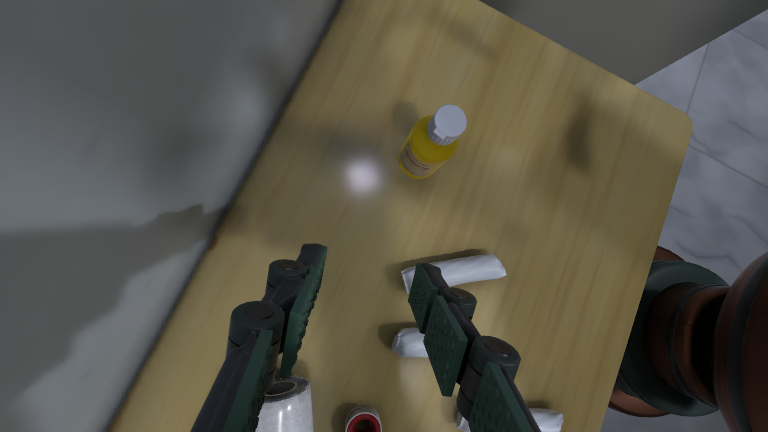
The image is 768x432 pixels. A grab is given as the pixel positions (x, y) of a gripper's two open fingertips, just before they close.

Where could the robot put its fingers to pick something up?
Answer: [[409, 116], [460, 160]]

